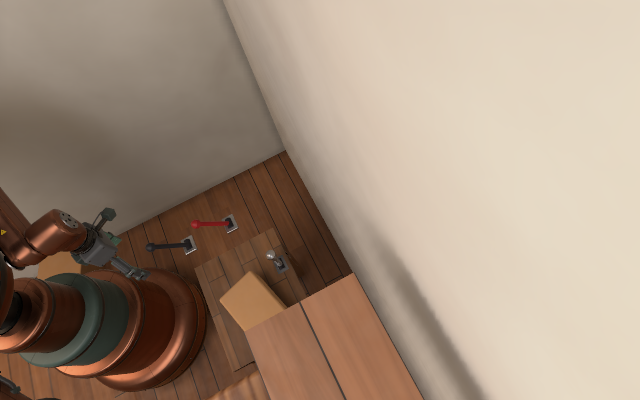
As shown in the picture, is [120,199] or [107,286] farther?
[120,199]

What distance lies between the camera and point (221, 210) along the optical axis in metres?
1.98

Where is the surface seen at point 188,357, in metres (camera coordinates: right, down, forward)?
(-0.567, 0.679, 1.623)

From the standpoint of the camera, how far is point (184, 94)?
1.42m

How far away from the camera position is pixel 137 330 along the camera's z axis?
133.9cm

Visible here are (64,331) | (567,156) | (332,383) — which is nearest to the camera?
(567,156)

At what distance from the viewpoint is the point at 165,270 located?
5.659 feet

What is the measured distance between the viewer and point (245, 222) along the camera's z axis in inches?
76.38

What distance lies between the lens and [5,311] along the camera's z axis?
858mm

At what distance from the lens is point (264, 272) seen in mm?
1248

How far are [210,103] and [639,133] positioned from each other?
1.55 m

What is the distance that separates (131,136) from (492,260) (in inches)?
59.73

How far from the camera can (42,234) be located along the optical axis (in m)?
0.77

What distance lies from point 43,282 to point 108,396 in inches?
35.20

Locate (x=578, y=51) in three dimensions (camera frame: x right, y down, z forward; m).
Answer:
(0.079, -0.046, 0.115)

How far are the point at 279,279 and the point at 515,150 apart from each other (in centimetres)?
112.4

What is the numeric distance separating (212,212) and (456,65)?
191.6 cm

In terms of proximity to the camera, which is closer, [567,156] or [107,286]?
[567,156]

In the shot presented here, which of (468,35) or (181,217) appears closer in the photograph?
(468,35)

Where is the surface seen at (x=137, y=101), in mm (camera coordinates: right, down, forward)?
(-653, -353, 1347)

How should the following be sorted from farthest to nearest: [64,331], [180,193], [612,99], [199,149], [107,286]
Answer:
[180,193], [199,149], [107,286], [64,331], [612,99]

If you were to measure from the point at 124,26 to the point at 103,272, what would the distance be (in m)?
0.88

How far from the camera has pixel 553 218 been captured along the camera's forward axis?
167 mm
